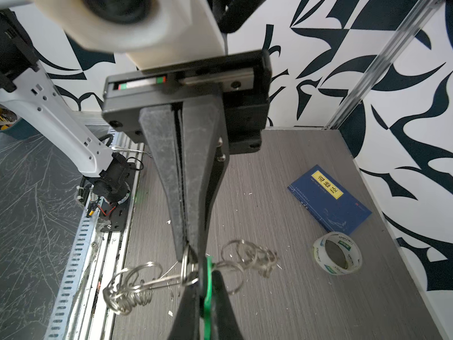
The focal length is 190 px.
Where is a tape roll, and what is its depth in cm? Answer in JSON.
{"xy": [350, 264], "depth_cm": 46.0}
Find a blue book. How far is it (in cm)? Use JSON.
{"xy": [337, 209], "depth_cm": 53.8}
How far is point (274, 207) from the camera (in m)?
0.550
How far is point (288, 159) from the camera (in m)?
0.641
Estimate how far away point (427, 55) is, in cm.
47.6
